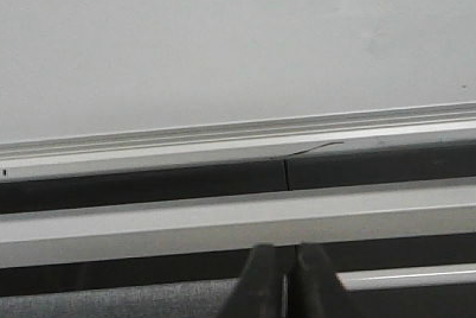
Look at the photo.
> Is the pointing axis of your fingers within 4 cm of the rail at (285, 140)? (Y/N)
Y
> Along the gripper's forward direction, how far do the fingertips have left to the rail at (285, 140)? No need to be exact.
Still 12 cm.
